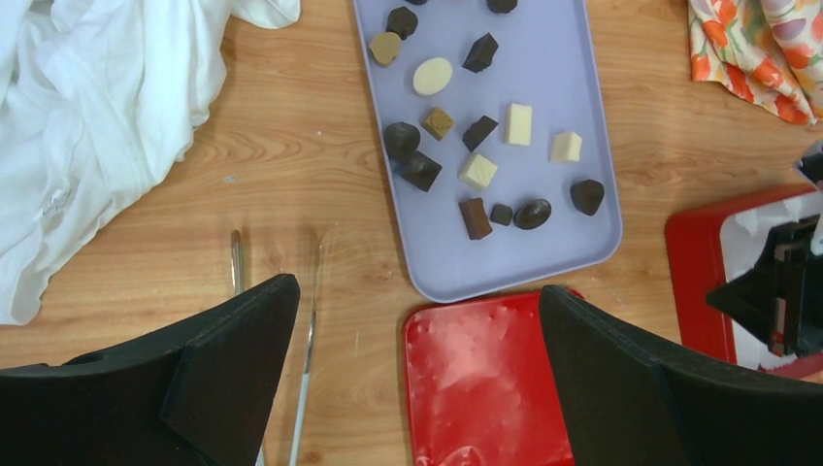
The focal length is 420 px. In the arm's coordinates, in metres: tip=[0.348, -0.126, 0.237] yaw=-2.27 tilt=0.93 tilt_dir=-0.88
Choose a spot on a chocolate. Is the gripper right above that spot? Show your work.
Chocolate: at (478, 227)
Going straight down, the gripper lands at: (358, 266)
Gap right in the image ≈ 0.102 m
Gap up in the image ≈ 0.036 m
Image right, in the arm's axes = (cos(yaw), sin(yaw)) = (cos(-2.27), sin(-2.27)) = (-0.644, -0.765)
Image up, in the arm's axes = (-sin(yaw), cos(yaw)) = (0.765, -0.644)
Move = gap right × image right + gap up × image up = 0.102 × (-0.644, -0.765) + 0.036 × (0.765, -0.644) = (-0.038, -0.101) m
Target = tip + move = (0.348, -0.126) + (-0.038, -0.101) = (0.310, -0.227) m
Distance to move = √((-0.038)² + (-0.101)²) = 0.108 m
Lined up (within 0.02 m)? 0.108 ≥ 0.02, so no
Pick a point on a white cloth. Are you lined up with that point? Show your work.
White cloth: at (113, 68)
Going straight down, the gripper lands at: (358, 266)
Gap right in the image ≈ -0.163 m
Gap up in the image ≈ 0.124 m
Image right, in the arm's axes = (cos(yaw), sin(yaw)) = (cos(-2.27), sin(-2.27)) = (-0.644, -0.765)
Image up, in the arm's axes = (-sin(yaw), cos(yaw)) = (0.765, -0.644)
Move = gap right × image right + gap up × image up = -0.163 × (-0.644, -0.765) + 0.124 × (0.765, -0.644) = (0.200, 0.045) m
Target = tip + move = (0.348, -0.126) + (0.200, 0.045) = (0.548, -0.081) m
Distance to move = √(0.200² + 0.045²) = 0.205 m
Lined up (within 0.02 m)? 0.205 ≥ 0.02, so no
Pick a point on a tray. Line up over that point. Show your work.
Tray: at (484, 403)
Going straight down, the gripper lands at: (358, 266)
Gap right in the image ≈ 0.122 m
Gap up in the image ≈ -0.128 m
Image right, in the arm's axes = (cos(yaw), sin(yaw)) = (cos(-2.27), sin(-2.27)) = (-0.644, -0.765)
Image up, in the arm's axes = (-sin(yaw), cos(yaw)) = (0.765, -0.644)
Move = gap right × image right + gap up × image up = 0.122 × (-0.644, -0.765) + (-0.128) × (0.765, -0.644) = (-0.176, -0.011) m
Target = tip + move = (0.348, -0.126) + (-0.176, -0.011) = (0.172, -0.137) m
Distance to move = √((-0.176)² + (-0.011)²) = 0.176 m
Lined up before the move (within 0.02 m)? 0.176 ≥ 0.02, so no
